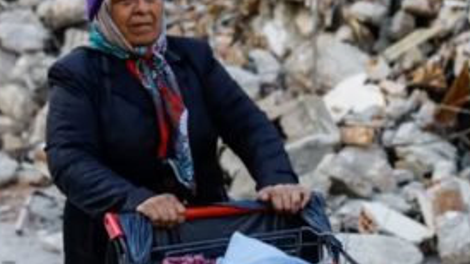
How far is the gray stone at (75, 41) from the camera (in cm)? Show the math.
Opposite edges: (59, 55), (87, 31)
True span ≈ 35.7 cm
Span in pixels = √((87 − 59)² + (55 − 31)²) = 37 px
Focal length ≈ 1140 px
Distance from the camera = focal length × true span ÷ span in pixels = 1140 × 35.7 ÷ 37 = 1099.9 cm
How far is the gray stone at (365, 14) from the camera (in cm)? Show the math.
Opposite edges: (345, 8), (386, 15)
True span ≈ 33.6 cm
Span in pixels = √((386 − 345)² + (15 − 8)²) = 42 px
Distance from the camera = focal length × true span ÷ span in pixels = 1140 × 33.6 ÷ 42 = 912.0 cm
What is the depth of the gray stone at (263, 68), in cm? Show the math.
Opposite edges: (255, 48), (275, 83)
True span ≈ 34.3 cm
Span in pixels = √((275 − 255)² + (83 − 48)²) = 40 px
Distance from the camera = focal length × true span ÷ span in pixels = 1140 × 34.3 ÷ 40 = 977.5 cm
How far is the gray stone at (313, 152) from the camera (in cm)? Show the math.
Opposite edges: (289, 157), (339, 139)
True span ≈ 36.9 cm
Span in pixels = √((339 − 289)² + (157 − 139)²) = 53 px
Distance from the camera = focal length × true span ÷ span in pixels = 1140 × 36.9 ÷ 53 = 793.7 cm
